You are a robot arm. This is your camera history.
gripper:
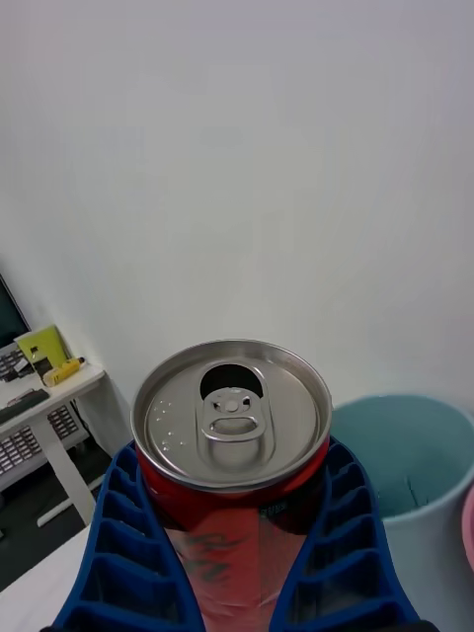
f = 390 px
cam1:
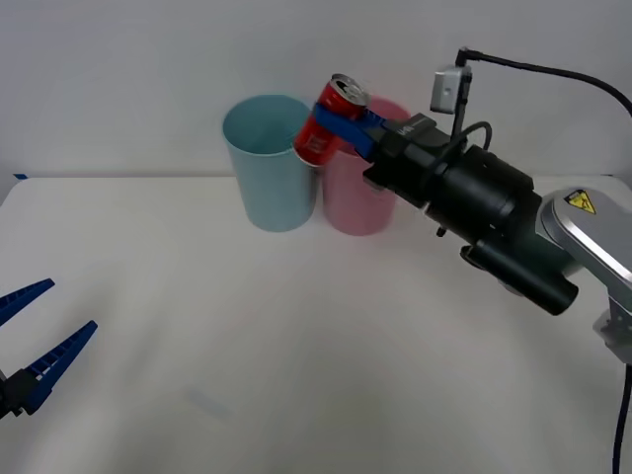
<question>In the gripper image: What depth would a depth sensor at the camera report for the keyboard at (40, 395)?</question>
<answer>The depth is 152 centimetres.</answer>
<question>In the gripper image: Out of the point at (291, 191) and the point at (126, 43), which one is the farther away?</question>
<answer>the point at (126, 43)</answer>
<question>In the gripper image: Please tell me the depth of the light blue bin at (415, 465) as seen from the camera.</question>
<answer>About 38 centimetres.</answer>
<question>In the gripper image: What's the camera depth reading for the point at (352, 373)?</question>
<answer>43 centimetres or so.</answer>
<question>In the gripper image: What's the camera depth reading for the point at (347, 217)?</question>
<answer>It's about 35 centimetres away.</answer>
